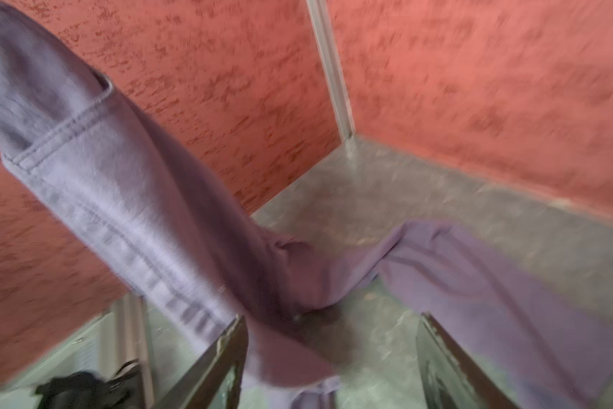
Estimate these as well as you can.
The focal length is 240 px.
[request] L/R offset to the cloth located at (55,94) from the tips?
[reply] left by 18.3 cm
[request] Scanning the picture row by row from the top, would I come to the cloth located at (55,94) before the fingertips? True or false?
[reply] true
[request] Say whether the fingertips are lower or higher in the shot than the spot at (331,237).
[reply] lower
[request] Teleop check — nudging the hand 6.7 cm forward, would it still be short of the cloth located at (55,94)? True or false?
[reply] true
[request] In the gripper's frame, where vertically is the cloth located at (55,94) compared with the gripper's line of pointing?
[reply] up by 7.1 cm
